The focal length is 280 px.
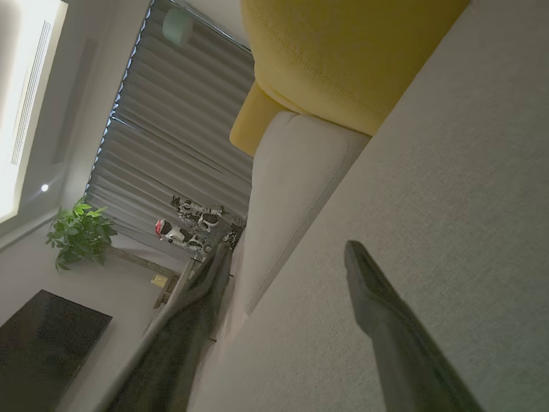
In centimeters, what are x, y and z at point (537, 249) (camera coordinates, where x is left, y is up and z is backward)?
(-14.4, -2.4, -14.5)

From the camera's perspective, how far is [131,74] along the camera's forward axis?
3543 millimetres

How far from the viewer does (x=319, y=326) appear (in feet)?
0.926

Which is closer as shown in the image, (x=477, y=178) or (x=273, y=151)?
(x=477, y=178)

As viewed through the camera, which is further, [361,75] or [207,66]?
[207,66]

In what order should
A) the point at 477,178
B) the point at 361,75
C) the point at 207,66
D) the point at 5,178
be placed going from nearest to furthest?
1. the point at 477,178
2. the point at 361,75
3. the point at 5,178
4. the point at 207,66

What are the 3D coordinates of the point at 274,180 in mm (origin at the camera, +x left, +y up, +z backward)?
(-1, 89, -1012)

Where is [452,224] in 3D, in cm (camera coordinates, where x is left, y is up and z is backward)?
(-13.1, -1.3, -20.1)

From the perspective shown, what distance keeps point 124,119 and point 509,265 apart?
4233 millimetres

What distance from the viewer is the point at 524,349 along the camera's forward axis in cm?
12.8

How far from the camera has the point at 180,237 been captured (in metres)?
3.854

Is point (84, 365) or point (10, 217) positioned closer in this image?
point (84, 365)

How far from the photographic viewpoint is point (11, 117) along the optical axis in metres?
2.601

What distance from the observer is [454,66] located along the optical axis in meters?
0.312

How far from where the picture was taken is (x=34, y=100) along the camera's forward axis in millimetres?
2642

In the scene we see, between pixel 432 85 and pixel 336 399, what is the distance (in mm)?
351

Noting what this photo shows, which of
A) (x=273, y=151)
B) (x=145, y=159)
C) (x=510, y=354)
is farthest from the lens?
(x=145, y=159)

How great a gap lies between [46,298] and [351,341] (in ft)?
11.315

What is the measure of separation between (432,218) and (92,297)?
360.3cm

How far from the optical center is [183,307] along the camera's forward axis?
77 mm

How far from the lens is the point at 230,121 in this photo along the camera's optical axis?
12.290 ft

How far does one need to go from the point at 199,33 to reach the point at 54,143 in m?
2.122

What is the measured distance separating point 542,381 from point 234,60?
153.48 inches
